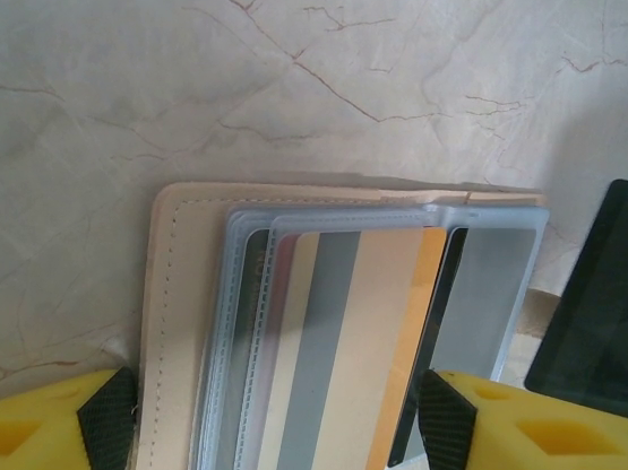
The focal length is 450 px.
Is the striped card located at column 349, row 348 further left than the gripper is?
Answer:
no
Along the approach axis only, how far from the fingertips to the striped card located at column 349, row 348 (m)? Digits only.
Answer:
0.026
